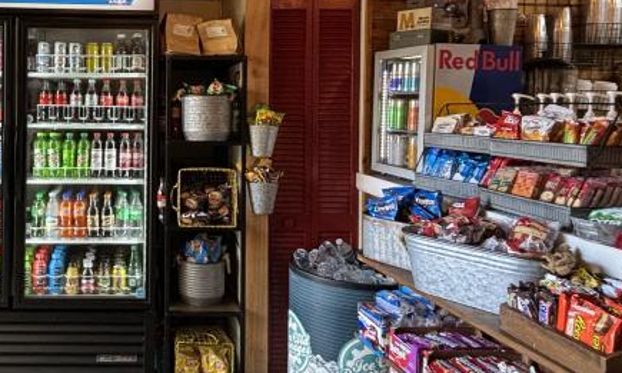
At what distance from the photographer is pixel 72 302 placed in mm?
4783

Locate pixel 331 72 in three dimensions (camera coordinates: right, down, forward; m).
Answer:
(0.11, -0.64, 4.86)

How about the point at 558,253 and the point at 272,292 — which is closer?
the point at 558,253

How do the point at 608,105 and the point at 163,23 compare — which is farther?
the point at 163,23

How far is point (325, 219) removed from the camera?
490 centimetres

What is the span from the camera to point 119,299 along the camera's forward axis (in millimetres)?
4804

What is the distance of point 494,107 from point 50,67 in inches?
96.3

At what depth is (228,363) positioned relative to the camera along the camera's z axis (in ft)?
15.5

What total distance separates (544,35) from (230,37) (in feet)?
5.46

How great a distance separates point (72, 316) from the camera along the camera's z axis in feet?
15.7

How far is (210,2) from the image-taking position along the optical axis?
5.68m

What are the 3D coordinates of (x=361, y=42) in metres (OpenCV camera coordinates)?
(0.28, -0.80, 4.82)

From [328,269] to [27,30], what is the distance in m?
2.15

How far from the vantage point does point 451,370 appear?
8.33 ft

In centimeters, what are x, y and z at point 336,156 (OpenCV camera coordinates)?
(15, -17, 489)

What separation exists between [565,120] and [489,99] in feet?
5.60

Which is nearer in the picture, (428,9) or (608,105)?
(608,105)

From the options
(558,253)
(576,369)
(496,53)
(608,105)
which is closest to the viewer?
(576,369)

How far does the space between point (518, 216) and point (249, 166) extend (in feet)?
7.66

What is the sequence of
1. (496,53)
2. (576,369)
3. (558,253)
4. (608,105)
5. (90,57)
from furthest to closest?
(90,57) > (496,53) > (608,105) > (558,253) > (576,369)

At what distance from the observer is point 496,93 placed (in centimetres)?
418

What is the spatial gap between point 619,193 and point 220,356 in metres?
2.91

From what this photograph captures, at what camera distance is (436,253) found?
2.47 m
